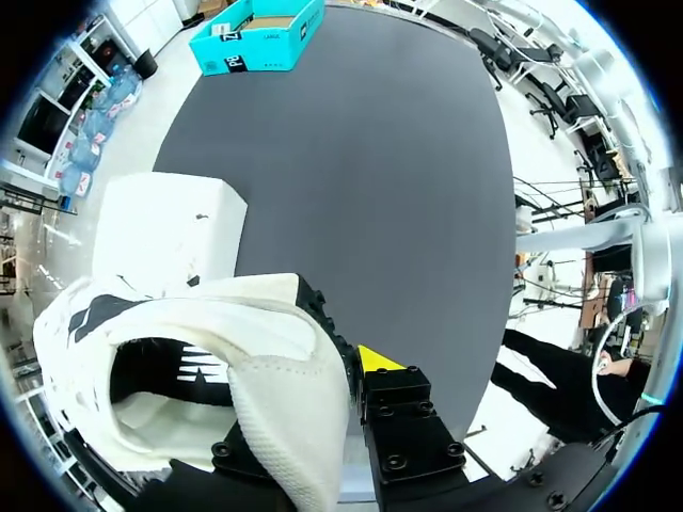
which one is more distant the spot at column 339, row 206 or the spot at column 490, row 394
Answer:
The spot at column 490, row 394.
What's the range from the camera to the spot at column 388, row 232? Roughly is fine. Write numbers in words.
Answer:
Forty-five centimetres.
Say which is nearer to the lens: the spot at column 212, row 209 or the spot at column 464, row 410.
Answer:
The spot at column 212, row 209.
